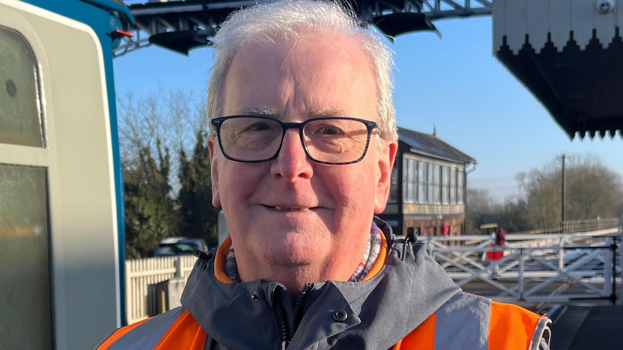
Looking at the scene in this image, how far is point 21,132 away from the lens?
2.58 m

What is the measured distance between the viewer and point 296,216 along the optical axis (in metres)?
1.38

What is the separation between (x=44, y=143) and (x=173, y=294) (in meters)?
10.0

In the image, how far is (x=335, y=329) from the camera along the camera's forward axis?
1.30m

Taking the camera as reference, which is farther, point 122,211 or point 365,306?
point 122,211

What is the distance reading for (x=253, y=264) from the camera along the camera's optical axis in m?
1.46

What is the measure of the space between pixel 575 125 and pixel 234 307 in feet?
30.8

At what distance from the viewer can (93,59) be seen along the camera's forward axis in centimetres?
305

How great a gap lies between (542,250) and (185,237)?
1956 cm

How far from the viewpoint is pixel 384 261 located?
152 centimetres

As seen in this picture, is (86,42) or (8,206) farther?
(86,42)

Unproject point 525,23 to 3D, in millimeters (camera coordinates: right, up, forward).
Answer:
(1979, 1401, 5402)

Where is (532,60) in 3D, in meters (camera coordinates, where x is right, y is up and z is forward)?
(2.37, 1.23, 6.27)

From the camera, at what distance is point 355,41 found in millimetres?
1532

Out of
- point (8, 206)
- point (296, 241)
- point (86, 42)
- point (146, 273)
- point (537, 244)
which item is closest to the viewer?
point (296, 241)

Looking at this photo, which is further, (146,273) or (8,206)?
(146,273)

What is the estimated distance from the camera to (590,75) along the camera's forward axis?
7031 mm

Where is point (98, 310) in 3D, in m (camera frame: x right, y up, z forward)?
(-1.07, -0.69, 2.95)

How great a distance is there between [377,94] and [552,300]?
36.4 feet

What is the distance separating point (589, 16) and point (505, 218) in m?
61.0

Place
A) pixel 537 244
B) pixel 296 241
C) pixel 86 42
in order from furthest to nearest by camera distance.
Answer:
pixel 537 244, pixel 86 42, pixel 296 241

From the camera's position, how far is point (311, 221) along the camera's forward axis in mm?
1387

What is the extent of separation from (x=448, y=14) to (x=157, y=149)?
18719 millimetres
